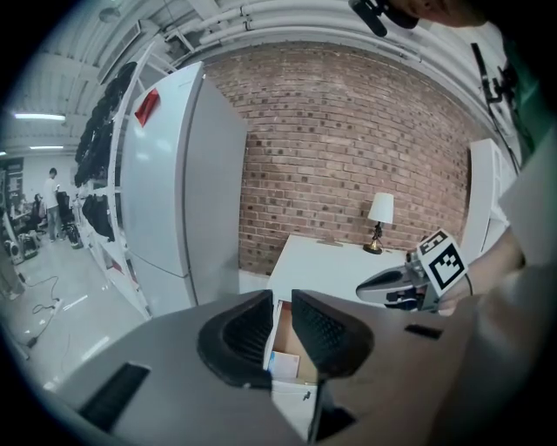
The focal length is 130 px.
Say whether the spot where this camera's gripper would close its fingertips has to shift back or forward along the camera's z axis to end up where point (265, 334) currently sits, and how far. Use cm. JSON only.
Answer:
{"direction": "back", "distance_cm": 1.9}

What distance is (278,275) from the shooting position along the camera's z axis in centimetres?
47.0

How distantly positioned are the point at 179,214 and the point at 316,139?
908mm

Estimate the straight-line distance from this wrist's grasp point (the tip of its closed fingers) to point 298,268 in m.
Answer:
0.46

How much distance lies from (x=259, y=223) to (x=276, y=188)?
11.40 inches

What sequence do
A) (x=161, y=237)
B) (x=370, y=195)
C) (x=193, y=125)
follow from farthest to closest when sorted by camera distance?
1. (x=370, y=195)
2. (x=161, y=237)
3. (x=193, y=125)

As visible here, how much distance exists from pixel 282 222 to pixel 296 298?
33.94 inches

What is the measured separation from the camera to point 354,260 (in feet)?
2.14

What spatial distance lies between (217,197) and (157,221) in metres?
0.30

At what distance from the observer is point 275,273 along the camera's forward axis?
0.48 metres

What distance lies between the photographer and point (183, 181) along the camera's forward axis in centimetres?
39.9

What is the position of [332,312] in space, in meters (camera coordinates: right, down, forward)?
(0.030, 0.050, 0.062)

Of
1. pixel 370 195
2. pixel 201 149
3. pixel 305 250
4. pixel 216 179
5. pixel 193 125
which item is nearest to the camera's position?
pixel 193 125

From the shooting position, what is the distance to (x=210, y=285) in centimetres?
64.4

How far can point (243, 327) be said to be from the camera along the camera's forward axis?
0.220ft

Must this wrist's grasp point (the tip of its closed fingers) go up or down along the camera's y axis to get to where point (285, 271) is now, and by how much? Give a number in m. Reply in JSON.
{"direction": "down", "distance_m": 0.141}

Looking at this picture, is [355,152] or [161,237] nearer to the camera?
[161,237]

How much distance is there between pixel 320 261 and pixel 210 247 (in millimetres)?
567

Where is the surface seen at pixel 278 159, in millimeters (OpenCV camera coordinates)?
(-8, -448, 870)

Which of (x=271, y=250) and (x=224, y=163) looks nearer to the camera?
(x=224, y=163)

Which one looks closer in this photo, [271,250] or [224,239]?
[224,239]

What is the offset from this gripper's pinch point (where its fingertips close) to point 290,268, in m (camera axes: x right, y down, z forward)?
(0.039, 0.139, 0.422)

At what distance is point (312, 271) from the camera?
0.53m

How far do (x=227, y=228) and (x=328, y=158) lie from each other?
2.660 ft

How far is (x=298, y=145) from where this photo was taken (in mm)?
824

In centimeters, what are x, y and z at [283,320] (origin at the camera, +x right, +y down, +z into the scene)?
(1.8, 42.7, 49.9)

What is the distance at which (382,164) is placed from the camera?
2.432 ft
